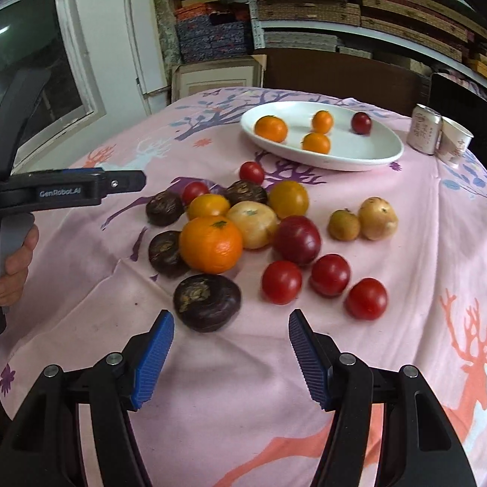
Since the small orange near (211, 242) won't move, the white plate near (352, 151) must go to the left in the image to meet it.
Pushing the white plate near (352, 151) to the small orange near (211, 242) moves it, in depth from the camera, closer
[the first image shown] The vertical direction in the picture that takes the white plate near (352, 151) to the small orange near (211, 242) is down.
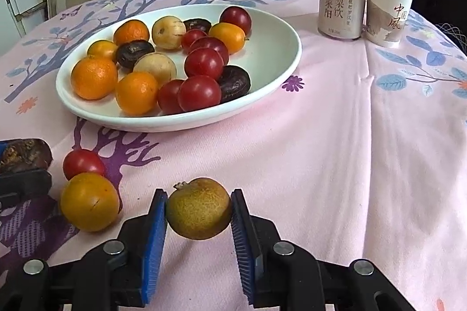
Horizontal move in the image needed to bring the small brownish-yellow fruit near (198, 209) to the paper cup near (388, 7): right.
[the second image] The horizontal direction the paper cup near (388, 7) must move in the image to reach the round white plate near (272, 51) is left.
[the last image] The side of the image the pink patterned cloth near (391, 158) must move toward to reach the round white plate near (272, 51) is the left.
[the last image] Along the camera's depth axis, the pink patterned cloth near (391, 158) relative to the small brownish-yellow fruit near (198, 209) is farther.
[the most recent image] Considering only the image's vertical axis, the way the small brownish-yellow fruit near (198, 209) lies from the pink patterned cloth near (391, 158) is down.
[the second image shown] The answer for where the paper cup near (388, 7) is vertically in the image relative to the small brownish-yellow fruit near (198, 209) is up.
